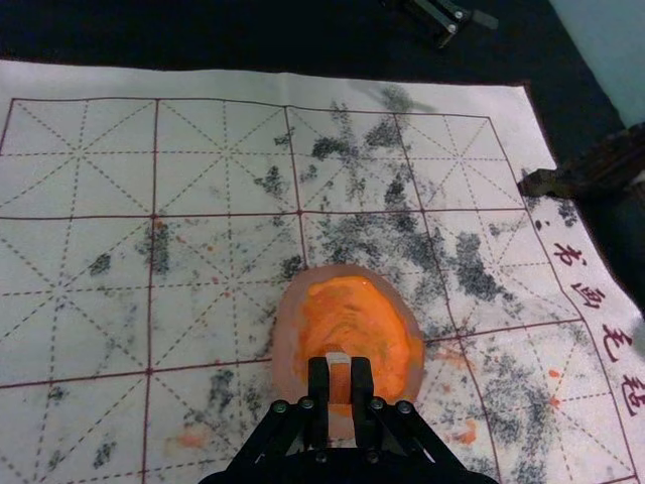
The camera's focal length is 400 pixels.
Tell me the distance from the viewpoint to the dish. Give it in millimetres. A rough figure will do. 233 millimetres
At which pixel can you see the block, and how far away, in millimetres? (340, 387), 150 millimetres
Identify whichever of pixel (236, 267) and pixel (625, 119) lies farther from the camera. pixel (625, 119)
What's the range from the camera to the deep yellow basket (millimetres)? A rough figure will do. The camera can't see the deep yellow basket from here.
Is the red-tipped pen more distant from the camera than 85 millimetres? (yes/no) I'd need a view that shows the red-tipped pen, and this one doesn't.
